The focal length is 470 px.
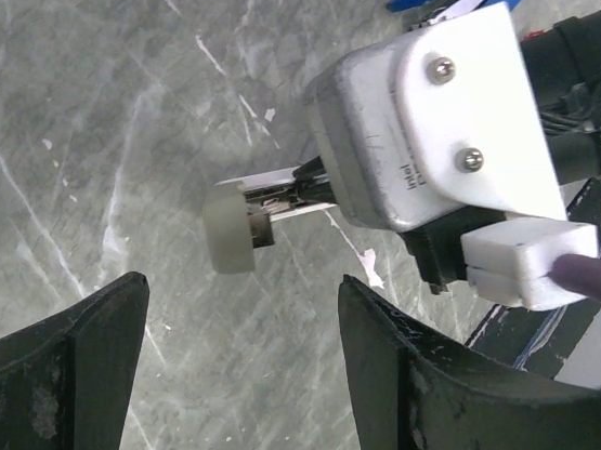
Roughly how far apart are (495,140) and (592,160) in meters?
0.083

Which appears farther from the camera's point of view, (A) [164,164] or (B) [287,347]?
(B) [287,347]

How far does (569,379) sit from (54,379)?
52.0 centimetres

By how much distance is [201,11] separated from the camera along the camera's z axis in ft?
0.857

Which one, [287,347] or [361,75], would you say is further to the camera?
[287,347]

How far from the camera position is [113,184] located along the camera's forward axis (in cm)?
24.6

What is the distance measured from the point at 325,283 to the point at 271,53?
154 mm

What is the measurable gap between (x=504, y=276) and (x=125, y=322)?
0.092 meters

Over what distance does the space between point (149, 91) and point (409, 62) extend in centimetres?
18.9

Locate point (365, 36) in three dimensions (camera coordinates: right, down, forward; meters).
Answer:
(0.043, -0.127, 0.320)

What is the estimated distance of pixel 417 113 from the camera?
0.101 m

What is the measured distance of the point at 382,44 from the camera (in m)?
0.103

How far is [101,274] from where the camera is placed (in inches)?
9.74

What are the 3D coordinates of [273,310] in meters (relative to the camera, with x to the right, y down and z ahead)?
(-0.018, 0.056, 0.305)

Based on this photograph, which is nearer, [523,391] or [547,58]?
[523,391]

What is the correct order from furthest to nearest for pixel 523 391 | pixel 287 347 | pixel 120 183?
pixel 287 347 → pixel 120 183 → pixel 523 391

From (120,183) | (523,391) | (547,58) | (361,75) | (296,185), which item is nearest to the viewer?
(523,391)

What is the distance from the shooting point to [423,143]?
102mm

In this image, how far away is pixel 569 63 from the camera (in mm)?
160

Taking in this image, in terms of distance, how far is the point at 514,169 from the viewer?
0.107 metres

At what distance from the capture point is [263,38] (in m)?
0.282

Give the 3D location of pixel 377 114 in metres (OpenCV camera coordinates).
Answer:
(0.016, -0.024, 0.102)

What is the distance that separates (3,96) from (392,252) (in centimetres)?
26.5
